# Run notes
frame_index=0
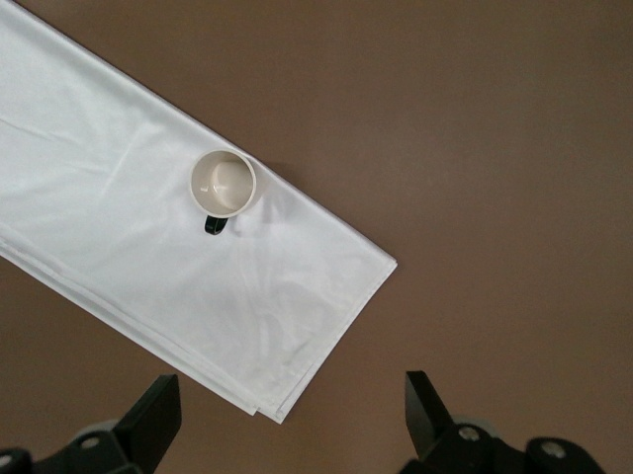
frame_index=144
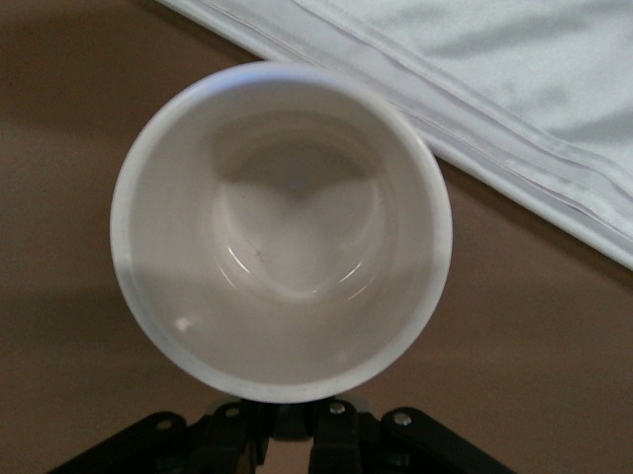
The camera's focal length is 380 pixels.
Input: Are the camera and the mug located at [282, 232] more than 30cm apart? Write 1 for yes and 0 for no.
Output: 0
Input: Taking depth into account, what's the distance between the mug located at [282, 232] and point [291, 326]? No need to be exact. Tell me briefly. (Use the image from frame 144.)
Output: Roughly 5cm.
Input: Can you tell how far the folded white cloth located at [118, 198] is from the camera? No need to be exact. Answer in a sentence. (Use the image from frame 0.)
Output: The camera is 61cm from the folded white cloth located at [118, 198].
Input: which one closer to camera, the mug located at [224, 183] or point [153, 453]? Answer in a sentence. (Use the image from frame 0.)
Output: I'd say point [153, 453].
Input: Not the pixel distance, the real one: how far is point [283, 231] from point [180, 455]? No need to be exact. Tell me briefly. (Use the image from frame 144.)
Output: Around 10cm, point to point.
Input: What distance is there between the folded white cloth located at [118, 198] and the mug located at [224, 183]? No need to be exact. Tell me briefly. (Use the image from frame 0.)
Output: About 17cm.
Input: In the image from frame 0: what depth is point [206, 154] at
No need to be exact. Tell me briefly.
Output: Roughly 54cm from the viewpoint.
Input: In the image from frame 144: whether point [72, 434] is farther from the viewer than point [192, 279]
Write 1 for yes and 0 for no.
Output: 1
